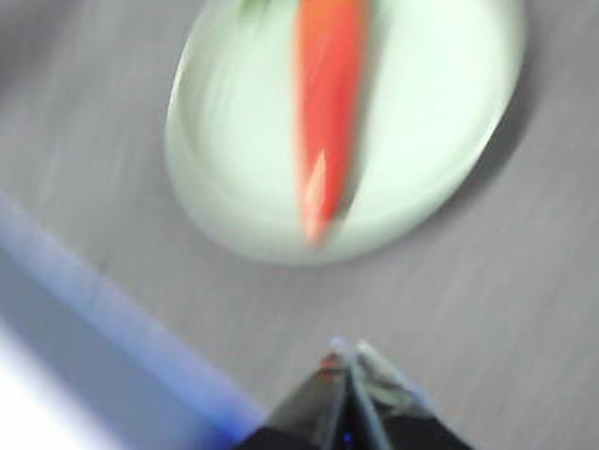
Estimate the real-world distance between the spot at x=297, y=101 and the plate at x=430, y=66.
about 82 mm

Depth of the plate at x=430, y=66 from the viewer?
about 404 mm

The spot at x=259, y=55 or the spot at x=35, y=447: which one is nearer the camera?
the spot at x=35, y=447

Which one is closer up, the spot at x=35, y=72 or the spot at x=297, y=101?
the spot at x=297, y=101

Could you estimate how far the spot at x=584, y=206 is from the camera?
about 339 mm

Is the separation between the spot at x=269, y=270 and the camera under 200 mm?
no

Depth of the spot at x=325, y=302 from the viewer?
about 361 mm

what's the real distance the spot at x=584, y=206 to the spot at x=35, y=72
about 377 mm

